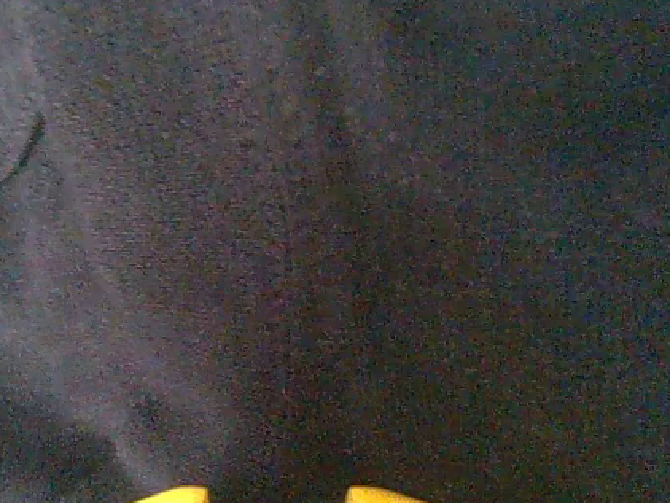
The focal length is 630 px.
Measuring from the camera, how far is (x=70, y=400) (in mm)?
117

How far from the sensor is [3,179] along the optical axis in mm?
113

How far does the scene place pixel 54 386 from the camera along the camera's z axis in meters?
0.117

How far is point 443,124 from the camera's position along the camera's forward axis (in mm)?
83

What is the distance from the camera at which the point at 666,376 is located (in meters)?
0.081

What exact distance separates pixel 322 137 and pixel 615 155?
36 mm

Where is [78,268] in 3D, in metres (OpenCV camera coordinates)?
(-0.047, 0.003, 0.110)

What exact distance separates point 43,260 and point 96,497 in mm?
48

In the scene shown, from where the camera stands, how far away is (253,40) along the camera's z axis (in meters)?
0.086

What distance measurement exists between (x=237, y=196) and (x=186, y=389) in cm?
3.5

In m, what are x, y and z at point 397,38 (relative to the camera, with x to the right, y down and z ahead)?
(0.008, -0.027, 0.082)

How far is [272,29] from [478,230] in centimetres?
3.8

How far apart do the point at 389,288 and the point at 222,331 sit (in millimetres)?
27

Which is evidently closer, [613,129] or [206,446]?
[613,129]

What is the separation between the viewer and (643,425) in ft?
0.273

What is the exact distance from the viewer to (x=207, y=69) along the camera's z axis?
0.089 meters

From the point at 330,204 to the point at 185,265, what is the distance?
0.025 metres

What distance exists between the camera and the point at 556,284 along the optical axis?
8.3 cm

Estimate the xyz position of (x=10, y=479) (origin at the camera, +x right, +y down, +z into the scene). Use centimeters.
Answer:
(-6.9, 4.9, 12.4)

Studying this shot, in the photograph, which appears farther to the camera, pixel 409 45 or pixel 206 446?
pixel 206 446
